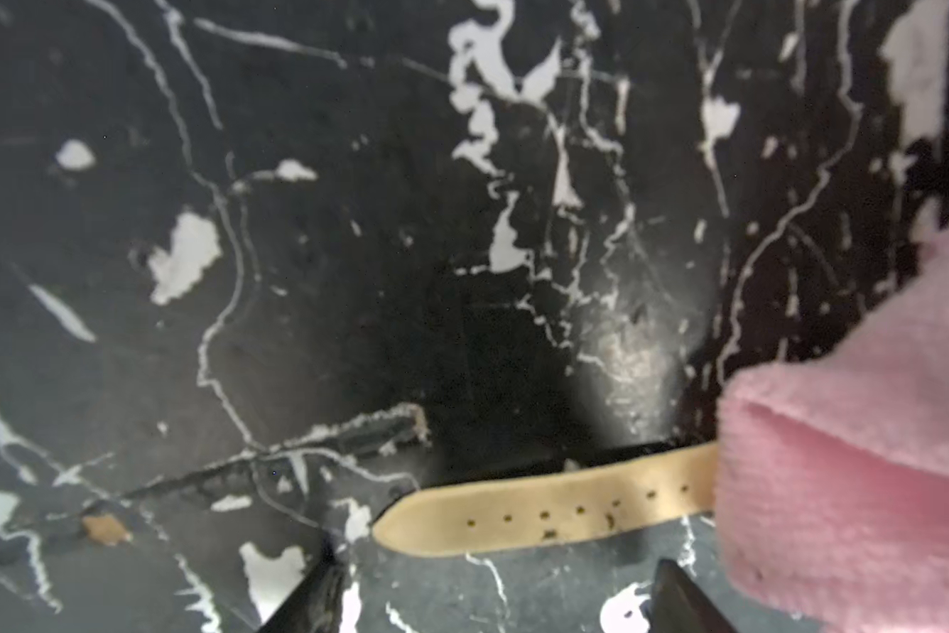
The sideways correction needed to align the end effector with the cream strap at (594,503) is 0.7 in right.
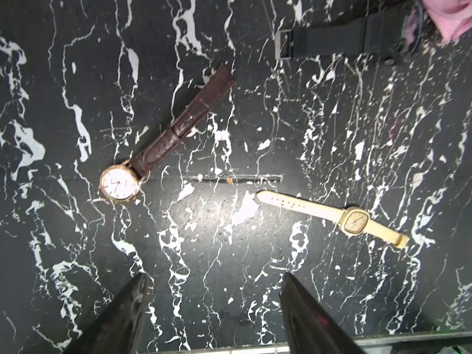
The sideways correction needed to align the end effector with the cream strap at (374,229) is 8.1 in right.
